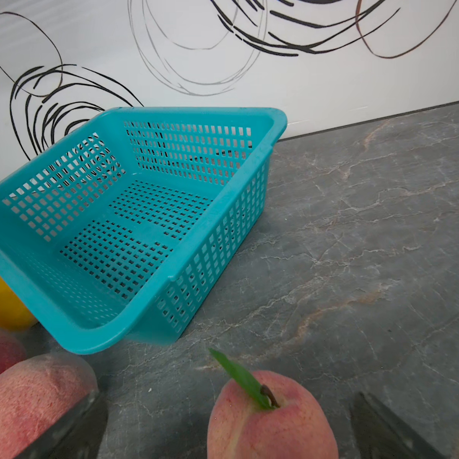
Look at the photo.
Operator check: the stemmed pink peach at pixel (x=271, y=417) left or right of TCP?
right
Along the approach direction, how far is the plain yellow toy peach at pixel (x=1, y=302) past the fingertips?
14.8 cm more.
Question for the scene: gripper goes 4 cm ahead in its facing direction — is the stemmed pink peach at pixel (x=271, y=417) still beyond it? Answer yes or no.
No
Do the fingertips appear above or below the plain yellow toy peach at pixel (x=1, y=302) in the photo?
In the photo, the fingertips are below the plain yellow toy peach at pixel (x=1, y=302).
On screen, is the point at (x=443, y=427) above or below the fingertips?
The point at (x=443, y=427) appears below the fingertips in the photo.
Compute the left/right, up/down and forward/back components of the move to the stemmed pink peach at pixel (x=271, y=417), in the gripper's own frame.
The fingertips will meet the stemmed pink peach at pixel (x=271, y=417) after a gripper-frame move of 2.1 cm right, 5.5 cm down and 1.7 cm forward.
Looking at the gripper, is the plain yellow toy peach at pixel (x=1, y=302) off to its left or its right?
It's left for the plain yellow toy peach at pixel (x=1, y=302).
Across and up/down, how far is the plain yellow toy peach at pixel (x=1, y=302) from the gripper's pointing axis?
The sideways and vertical offset from the gripper's axis to the plain yellow toy peach at pixel (x=1, y=302) is 24.6 cm left and 10.1 cm down.
